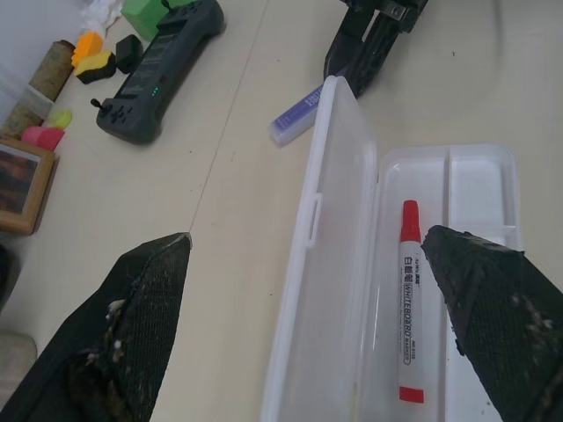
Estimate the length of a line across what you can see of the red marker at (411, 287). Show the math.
Real size ≈ 12.7 cm
Edge pixels: (411, 200), (411, 401)
Size in pixels = 401 − 200 = 201 px
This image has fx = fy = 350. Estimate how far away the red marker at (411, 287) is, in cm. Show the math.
Depth = focal length × real size / size in pixels = 350 × 12.7 / 201 = 22.1 cm
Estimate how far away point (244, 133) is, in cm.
36.5
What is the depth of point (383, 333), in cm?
22.7
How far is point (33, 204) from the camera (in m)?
0.460
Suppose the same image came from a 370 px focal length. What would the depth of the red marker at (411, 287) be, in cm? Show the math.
Depth = focal length × real size / size in pixels = 370 × 12.7 / 201 = 23.4 cm
